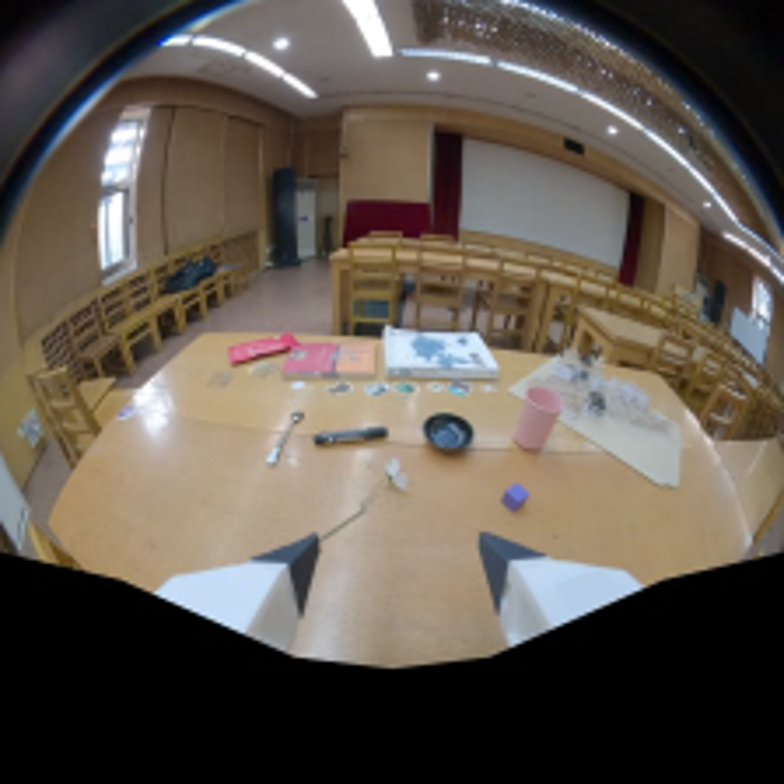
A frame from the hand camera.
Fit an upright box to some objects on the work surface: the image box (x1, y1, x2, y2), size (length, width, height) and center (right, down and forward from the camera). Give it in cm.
1. purple cube: [504, 483, 528, 511], [3.3, 2.5, 3.2], [19.3, 17.0, 43.0] cm
2. black bowl: [424, 413, 472, 452], [8.8, 6.4, 2.8], [10.2, 7.6, 56.3] cm

